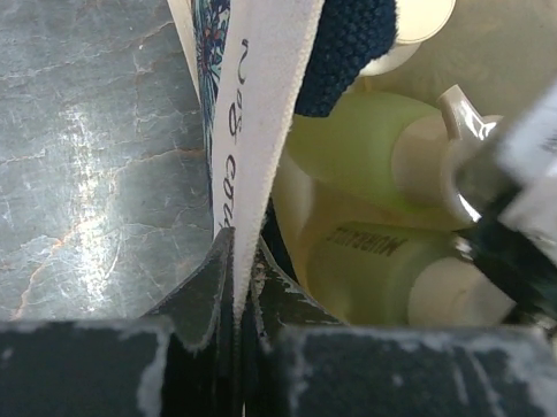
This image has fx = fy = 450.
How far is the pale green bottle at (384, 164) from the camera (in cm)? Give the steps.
Physical size ≈ 6.1 cm
Edges: (376, 205), (400, 95)
Size in pixels = √((400 - 376)² + (205 - 95)²) = 113 px
Depth = focal length × physical size / size in pixels = 450 × 6.1 / 113 = 24.3 cm
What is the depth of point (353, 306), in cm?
23.4
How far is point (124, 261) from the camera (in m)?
0.335
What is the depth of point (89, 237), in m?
0.326
